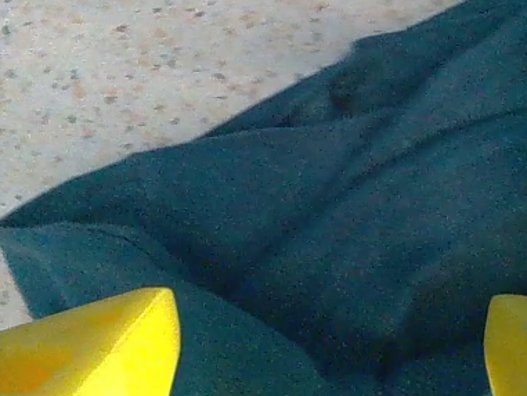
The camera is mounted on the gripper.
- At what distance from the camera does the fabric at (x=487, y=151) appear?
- Approximately 5.9 inches.
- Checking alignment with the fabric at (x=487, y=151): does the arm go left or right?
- right
